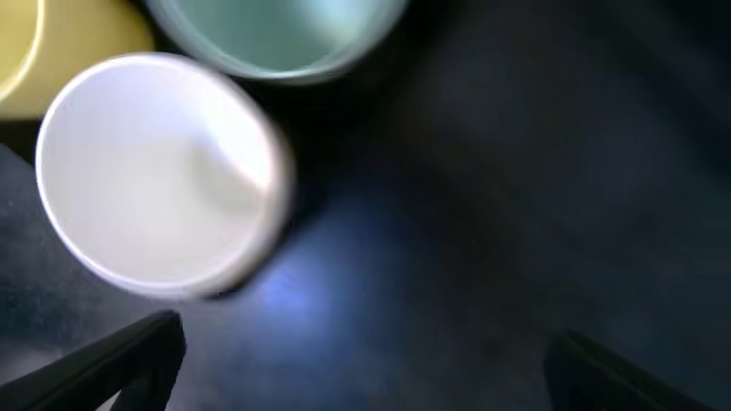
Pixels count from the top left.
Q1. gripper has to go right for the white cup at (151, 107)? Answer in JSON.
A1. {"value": false}

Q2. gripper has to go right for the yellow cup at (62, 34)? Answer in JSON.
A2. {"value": false}

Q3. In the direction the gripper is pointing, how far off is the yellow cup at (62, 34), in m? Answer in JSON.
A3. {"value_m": 0.055}

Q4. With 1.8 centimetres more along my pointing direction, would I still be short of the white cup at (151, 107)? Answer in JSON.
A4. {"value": true}

